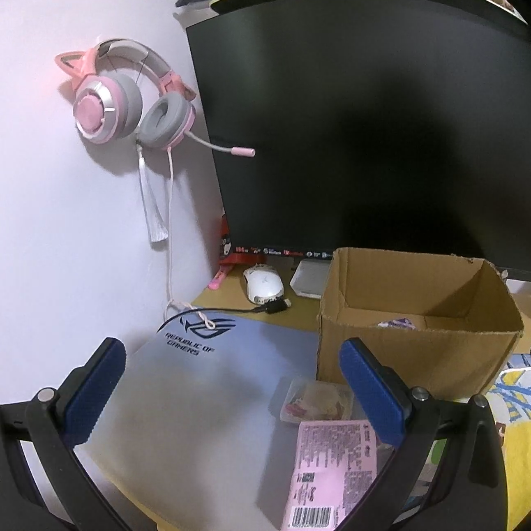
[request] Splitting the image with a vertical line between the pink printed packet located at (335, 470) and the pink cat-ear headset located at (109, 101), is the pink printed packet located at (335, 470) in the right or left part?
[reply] right
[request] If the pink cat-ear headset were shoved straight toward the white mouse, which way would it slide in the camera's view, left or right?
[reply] right
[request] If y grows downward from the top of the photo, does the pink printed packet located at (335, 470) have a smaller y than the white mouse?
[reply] no
